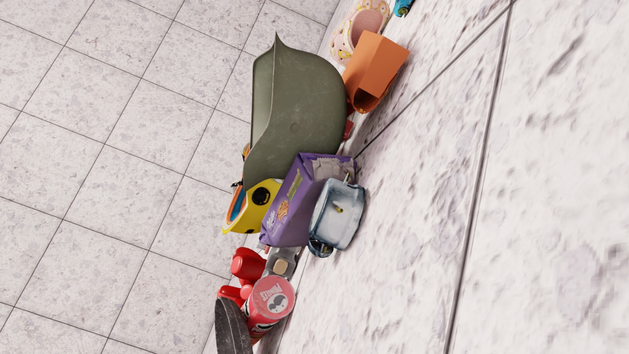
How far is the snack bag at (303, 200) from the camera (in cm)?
69.8
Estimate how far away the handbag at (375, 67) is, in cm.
71.1
